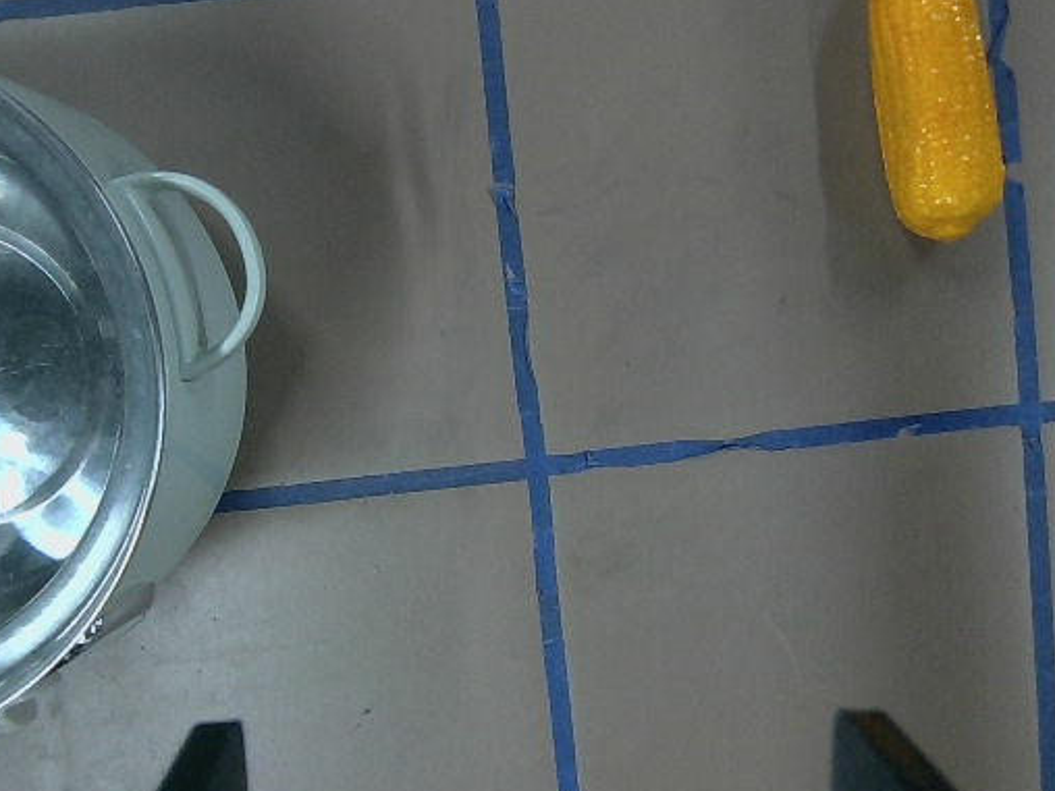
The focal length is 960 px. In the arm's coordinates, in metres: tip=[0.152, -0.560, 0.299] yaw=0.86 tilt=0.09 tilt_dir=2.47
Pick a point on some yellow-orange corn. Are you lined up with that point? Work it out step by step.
Yellow-orange corn: pixel (929, 67)
Going straight down, the gripper lands at: (492, 508)
Gap right in the picture: about 0.192 m
Gap up in the picture: about 0.193 m
Picture right, in the arm's axes = (cos(yaw), sin(yaw)) = (cos(0.86), sin(0.86)) = (0.652, 0.758)
Picture up, in the arm's axes = (-sin(yaw), cos(yaw)) = (-0.758, 0.652)
Move = gap right * picture right + gap up * picture up = 0.192 * (0.652, 0.758) + 0.193 * (-0.758, 0.652) = (-0.021, 0.271) m
Target = tip + move = (0.152, -0.560) + (-0.021, 0.271) = (0.131, -0.289) m
Distance to move = sqrt((-0.021)^2 + 0.271^2) = 0.272 m
Lined up (within 0.02 m)? 0.272 >= 0.02, so no
